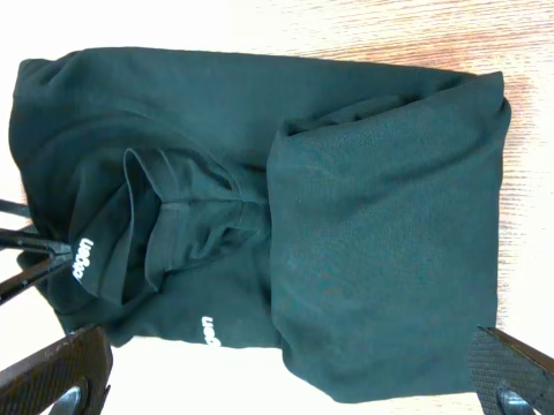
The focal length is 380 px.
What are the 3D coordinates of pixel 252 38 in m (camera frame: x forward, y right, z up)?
(0.247, -0.016, 0.112)

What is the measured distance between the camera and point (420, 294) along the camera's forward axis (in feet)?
0.690

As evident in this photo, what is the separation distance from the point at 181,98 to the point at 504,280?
24.2 centimetres

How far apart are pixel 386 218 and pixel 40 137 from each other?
0.259 meters

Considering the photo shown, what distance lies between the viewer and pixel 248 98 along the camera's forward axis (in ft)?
0.814

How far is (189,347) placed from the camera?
0.310 m

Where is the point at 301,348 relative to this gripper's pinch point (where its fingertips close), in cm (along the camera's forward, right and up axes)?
(14.0, 1.1, -5.4)

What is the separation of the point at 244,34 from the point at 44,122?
16.4cm

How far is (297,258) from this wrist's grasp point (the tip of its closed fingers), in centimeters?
12.3

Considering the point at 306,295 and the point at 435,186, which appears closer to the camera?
the point at 435,186

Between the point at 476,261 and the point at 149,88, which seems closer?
the point at 476,261

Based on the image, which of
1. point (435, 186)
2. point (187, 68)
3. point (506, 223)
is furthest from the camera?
point (187, 68)

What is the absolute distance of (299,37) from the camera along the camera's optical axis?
237 millimetres

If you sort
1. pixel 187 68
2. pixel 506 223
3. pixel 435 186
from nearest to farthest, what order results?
pixel 435 186, pixel 506 223, pixel 187 68

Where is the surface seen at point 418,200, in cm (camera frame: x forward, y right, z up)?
(19.9, 7.7, 0.4)

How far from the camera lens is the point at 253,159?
0.254m

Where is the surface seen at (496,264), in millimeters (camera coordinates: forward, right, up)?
(205, 125, -33)

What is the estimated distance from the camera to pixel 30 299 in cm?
35.6

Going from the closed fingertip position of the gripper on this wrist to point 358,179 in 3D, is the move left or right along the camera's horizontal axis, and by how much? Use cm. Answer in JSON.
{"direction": "right", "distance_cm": 3.9}

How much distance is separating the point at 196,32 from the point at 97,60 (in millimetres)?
74

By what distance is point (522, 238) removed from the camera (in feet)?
0.715

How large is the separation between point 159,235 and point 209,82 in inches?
4.33

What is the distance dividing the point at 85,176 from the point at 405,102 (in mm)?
229

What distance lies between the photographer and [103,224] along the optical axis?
0.273 m

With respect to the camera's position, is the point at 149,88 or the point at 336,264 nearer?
the point at 336,264

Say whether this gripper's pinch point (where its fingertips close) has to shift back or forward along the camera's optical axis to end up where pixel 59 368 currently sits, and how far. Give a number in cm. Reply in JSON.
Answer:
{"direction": "back", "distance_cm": 1.9}

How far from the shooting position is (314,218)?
0.211 metres
